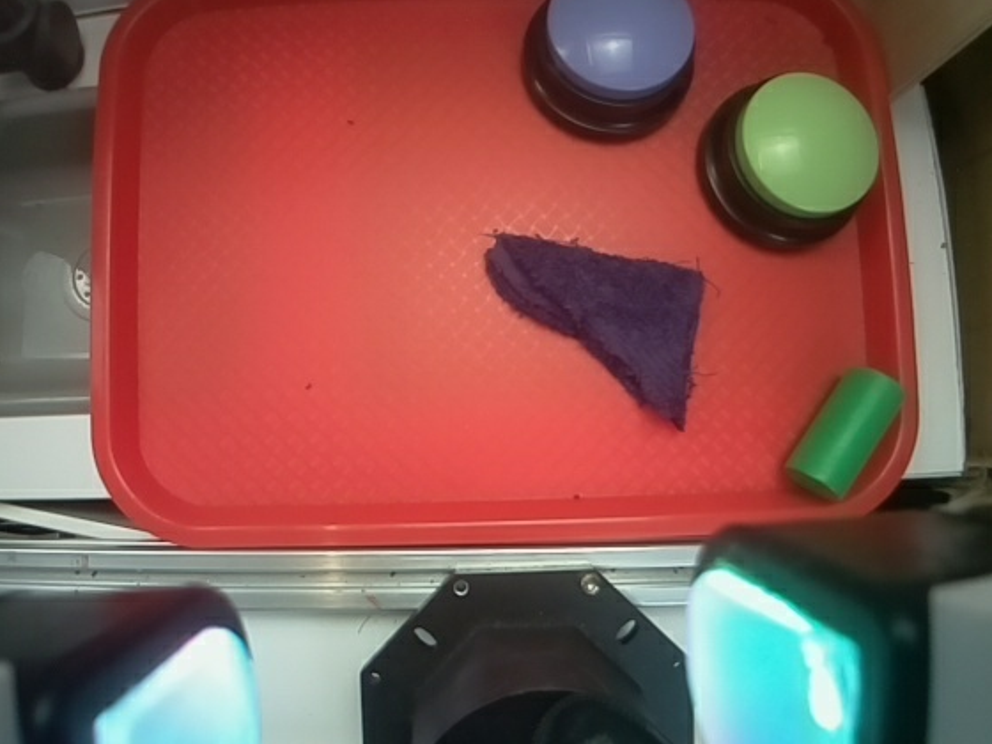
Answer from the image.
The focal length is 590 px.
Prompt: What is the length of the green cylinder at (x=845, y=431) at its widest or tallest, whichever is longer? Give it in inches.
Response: around 2.6 inches

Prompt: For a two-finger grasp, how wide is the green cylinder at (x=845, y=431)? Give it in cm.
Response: around 3.3 centimeters

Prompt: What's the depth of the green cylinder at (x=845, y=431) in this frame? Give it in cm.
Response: around 27.4 centimeters

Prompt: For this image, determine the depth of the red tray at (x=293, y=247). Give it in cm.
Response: around 29.3 centimeters

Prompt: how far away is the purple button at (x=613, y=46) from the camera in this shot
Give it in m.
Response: around 0.265 meters

